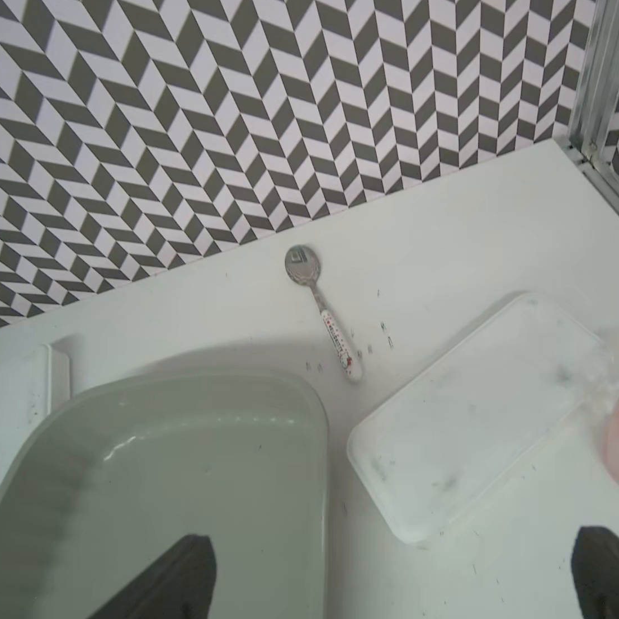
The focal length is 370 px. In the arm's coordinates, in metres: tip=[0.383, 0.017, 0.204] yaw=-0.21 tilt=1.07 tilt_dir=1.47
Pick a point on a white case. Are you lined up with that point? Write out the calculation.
White case: at (473, 415)
Spot straight below the gripper: (424, 580)
Gap right in the image ≈ 0.047 m
Gap up in the image ≈ 0.100 m
Image right, in the arm's axes = (cos(yaw), sin(yaw)) = (cos(-0.21), sin(-0.21)) = (0.978, -0.208)
Image up, in the arm's axes = (-sin(yaw), cos(yaw)) = (0.208, 0.978)
Move = gap right * image right + gap up * image up = 0.047 * (0.978, -0.208) + 0.100 * (0.208, 0.978) = (0.067, 0.088) m
Goal = tip + move = (0.383, 0.017) + (0.067, 0.088) = (0.450, 0.105) m
Distance to move = sqrt(0.067^2 + 0.088^2) = 0.111 m
Lined up (within 0.02 m)? 0.111 >= 0.02, so no
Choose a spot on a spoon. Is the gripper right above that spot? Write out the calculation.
Spoon: at (328, 315)
Spot straight below the gripper: (424, 580)
Gap right in the image ≈ -0.078 m
Gap up in the image ≈ 0.212 m
Image right, in the arm's axes = (cos(yaw), sin(yaw)) = (cos(-0.21), sin(-0.21)) = (0.978, -0.208)
Image up, in the arm's axes = (-sin(yaw), cos(yaw)) = (0.208, 0.978)
Move = gap right * image right + gap up * image up = -0.078 * (0.978, -0.208) + 0.212 * (0.208, 0.978) = (-0.032, 0.224) m
Goal = tip + move = (0.383, 0.017) + (-0.032, 0.224) = (0.351, 0.241) m
Distance to move = sqrt((-0.032)^2 + 0.224^2) = 0.226 m
Lined up (within 0.02 m)? 0.226 >= 0.02, so no
